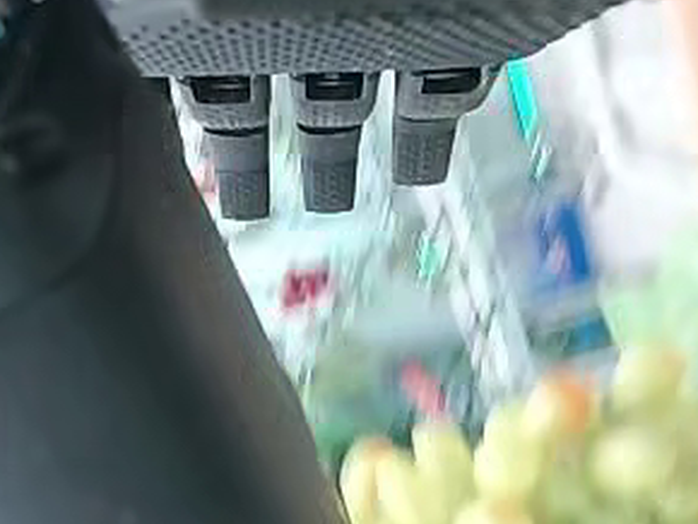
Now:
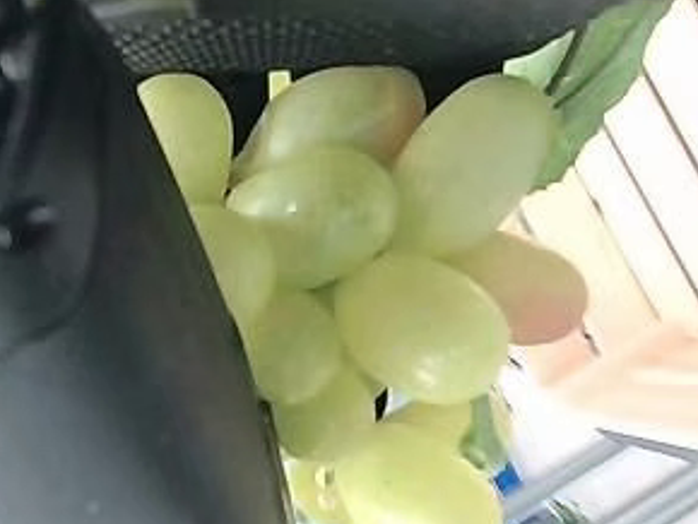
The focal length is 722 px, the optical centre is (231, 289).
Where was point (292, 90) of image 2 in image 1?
moved
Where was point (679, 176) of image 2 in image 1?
out of view
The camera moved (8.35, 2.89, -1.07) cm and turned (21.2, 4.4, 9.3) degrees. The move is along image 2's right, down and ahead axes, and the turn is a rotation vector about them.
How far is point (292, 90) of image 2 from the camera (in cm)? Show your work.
Match in image 1: it moved, so can't triangulate
Estimated depth ~ 10.9 cm
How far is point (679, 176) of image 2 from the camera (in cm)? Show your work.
Match in image 1: out of view, so can't triangulate
Estimated depth ~ 51.2 cm
